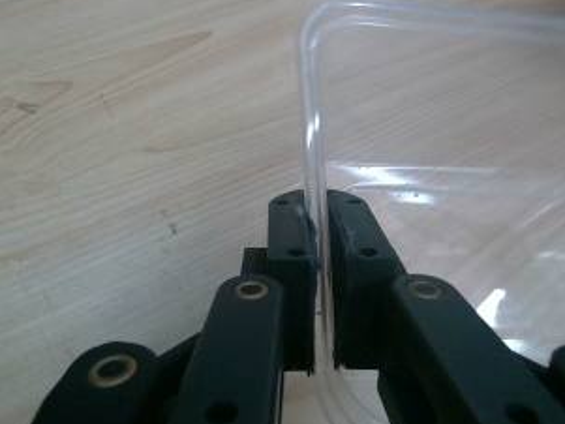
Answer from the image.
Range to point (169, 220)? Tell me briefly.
The estimated depth of point (169, 220) from the camera is 0.16m.

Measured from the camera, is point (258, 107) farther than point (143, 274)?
yes

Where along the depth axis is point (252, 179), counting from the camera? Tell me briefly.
Point (252, 179) sits 0.17m from the camera.

